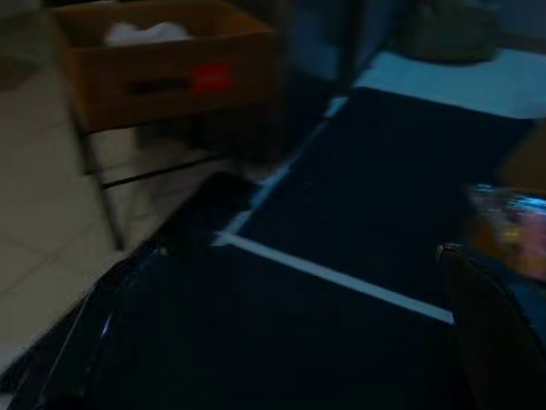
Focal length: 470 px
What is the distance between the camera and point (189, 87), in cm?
~108.3 centimeters
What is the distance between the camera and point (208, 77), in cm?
~109.0 centimeters
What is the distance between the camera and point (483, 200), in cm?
~95.2 centimeters
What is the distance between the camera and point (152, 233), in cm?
~137.4 centimeters
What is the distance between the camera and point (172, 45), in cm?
~100.4 centimeters
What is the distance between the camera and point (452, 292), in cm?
~10.6 centimeters
